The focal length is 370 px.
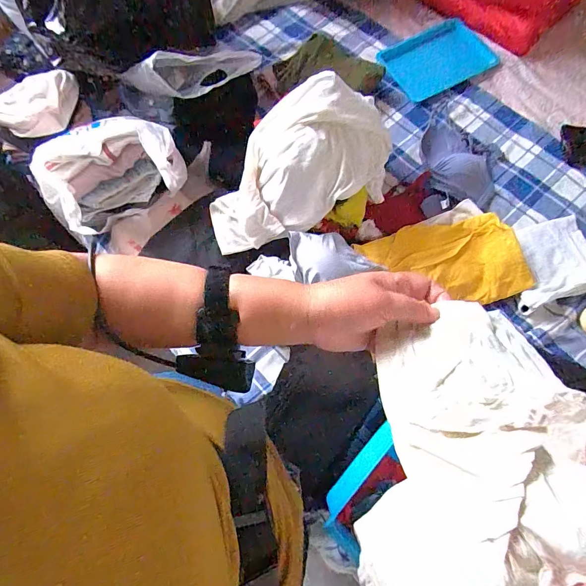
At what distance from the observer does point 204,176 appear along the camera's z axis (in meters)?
0.805

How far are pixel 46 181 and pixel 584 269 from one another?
1.065 metres

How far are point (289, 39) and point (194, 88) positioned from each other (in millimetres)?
466

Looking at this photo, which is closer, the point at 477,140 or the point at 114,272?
the point at 114,272

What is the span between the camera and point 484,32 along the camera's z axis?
101.3 centimetres

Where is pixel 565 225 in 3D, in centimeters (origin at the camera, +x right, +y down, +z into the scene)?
(60.3, -14.9, 80.8)

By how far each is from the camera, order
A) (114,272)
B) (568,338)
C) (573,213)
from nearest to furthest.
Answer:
(114,272) → (568,338) → (573,213)

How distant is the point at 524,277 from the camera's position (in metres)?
0.720

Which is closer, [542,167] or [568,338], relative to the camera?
[568,338]

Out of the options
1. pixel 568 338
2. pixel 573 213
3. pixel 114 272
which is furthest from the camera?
pixel 573 213

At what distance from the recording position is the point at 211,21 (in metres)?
1.163

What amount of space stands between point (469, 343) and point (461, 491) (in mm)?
105

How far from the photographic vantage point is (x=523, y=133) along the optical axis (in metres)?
0.902

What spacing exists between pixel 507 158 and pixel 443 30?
17.15 inches

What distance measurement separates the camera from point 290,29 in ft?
3.563

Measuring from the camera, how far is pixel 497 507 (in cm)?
22.2

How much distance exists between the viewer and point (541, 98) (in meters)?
0.945

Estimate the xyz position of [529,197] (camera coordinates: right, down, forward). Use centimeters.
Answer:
(54.5, -22.0, 84.3)

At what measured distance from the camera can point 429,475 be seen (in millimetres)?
256

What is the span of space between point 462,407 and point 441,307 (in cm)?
8.3

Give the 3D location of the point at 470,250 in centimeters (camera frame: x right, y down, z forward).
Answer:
(36.6, -8.7, 75.1)

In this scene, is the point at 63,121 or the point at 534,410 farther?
the point at 63,121

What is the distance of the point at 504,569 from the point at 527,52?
1.272 meters
